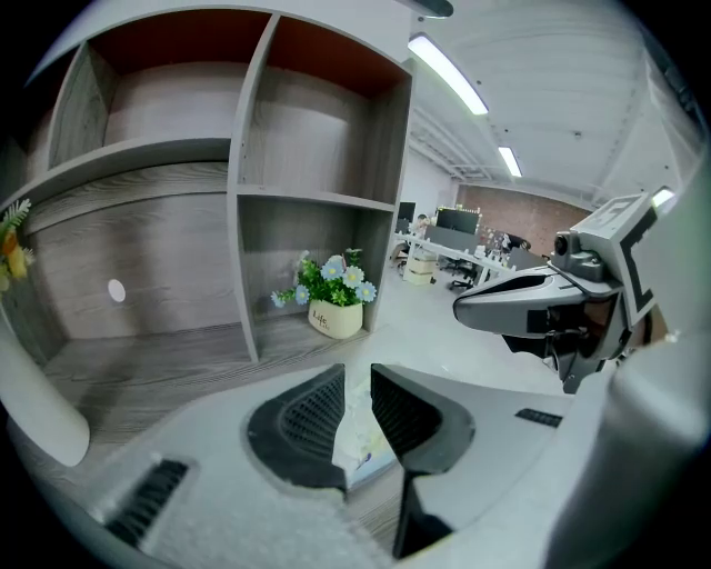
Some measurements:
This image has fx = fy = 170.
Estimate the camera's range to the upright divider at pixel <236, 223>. roughly 16.6cm
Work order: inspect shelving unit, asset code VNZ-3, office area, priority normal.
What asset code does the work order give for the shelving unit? The asset code given is VNZ-3.
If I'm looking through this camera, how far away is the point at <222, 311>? roughly 31.2cm
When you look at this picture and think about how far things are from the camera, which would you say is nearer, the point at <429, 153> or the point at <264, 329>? the point at <264, 329>
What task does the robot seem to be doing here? Possibly handling items at a shelf; it's unclear.
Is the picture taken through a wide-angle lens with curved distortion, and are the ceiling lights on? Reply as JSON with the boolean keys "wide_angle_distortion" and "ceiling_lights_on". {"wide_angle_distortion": true, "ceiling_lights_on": true}
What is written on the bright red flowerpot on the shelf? The pot is cream, not red; it says "Life".
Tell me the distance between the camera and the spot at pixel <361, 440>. roughly 17.7cm
